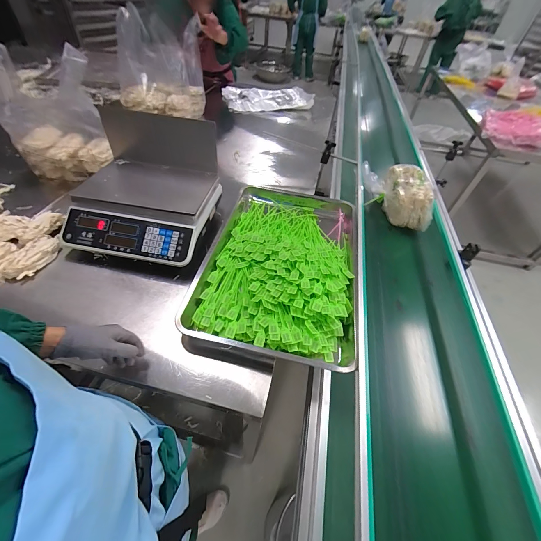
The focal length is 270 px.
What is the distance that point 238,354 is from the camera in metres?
0.615

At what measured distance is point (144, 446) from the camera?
347mm

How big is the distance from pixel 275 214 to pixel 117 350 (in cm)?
60.9

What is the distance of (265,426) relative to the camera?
1.178 meters

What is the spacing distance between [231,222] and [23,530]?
78.1 cm

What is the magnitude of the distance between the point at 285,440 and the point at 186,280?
88.4cm

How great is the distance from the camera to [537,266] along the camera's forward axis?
6.401 feet

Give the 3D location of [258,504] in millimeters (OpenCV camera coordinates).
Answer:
(-47, 913, 1038)

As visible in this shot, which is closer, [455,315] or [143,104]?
[455,315]

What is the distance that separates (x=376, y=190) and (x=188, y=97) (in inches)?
39.30

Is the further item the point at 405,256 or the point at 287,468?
the point at 287,468

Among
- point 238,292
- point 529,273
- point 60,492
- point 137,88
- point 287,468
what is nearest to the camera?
point 60,492

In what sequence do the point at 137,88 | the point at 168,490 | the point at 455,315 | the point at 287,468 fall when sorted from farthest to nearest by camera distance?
the point at 137,88, the point at 287,468, the point at 455,315, the point at 168,490

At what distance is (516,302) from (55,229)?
9.163 ft

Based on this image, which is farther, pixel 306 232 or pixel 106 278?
pixel 306 232

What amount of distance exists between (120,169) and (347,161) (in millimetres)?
857

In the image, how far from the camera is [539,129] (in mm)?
1431

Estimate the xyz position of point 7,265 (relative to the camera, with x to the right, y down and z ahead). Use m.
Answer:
(-0.641, -0.011, 0.649)

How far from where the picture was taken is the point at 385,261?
0.984 meters

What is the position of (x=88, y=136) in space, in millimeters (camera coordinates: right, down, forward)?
(-596, -440, 874)

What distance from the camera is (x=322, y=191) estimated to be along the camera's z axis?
3.984ft

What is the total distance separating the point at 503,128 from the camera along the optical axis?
152.8 cm

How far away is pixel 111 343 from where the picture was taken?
1.476 feet
